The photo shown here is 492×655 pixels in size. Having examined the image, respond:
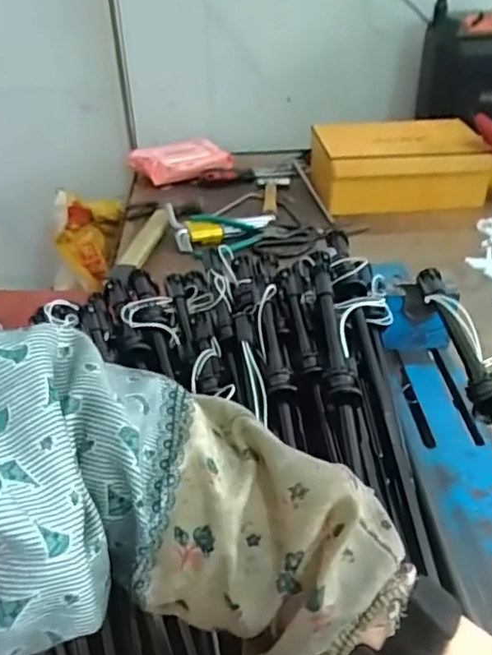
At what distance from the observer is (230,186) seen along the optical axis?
115.6cm

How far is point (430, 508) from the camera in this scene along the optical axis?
409 mm

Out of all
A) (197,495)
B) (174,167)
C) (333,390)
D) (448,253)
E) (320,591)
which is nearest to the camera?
(320,591)

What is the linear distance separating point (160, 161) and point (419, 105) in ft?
1.979

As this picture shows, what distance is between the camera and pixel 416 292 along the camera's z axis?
1.809 ft

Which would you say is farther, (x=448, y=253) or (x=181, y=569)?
(x=448, y=253)

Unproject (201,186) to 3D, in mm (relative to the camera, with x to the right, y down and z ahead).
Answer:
(-81, -260, 1160)

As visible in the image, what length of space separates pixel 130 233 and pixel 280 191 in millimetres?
281

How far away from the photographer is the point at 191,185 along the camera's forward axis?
1158mm

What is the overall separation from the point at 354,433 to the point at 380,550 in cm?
20.4

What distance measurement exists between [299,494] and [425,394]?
0.330 m

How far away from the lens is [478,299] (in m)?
0.804

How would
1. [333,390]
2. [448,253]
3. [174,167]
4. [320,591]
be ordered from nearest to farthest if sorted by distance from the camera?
[320,591], [333,390], [448,253], [174,167]

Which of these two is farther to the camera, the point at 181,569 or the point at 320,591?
the point at 181,569

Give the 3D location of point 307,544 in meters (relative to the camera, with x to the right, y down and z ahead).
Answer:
(0.023, 0.080, 0.215)

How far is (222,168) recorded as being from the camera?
3.887ft

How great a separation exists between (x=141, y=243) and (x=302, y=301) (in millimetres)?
536

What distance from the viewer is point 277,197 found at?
112.6 centimetres

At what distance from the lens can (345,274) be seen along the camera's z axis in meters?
0.537

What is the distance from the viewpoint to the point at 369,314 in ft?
1.738

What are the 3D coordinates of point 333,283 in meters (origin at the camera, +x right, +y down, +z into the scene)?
(0.078, -0.038, 0.535)

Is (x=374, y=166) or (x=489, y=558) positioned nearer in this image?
(x=489, y=558)
